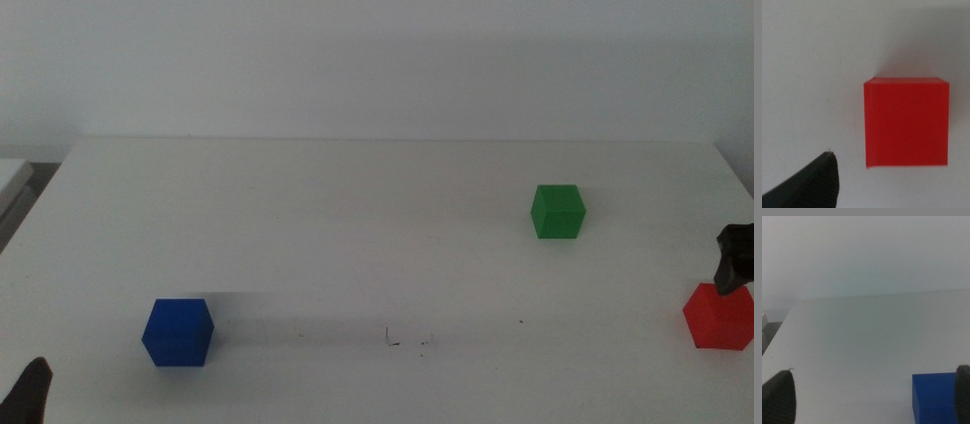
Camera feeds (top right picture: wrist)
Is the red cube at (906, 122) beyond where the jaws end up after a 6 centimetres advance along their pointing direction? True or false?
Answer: False.
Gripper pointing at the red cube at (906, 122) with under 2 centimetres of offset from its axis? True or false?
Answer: True.
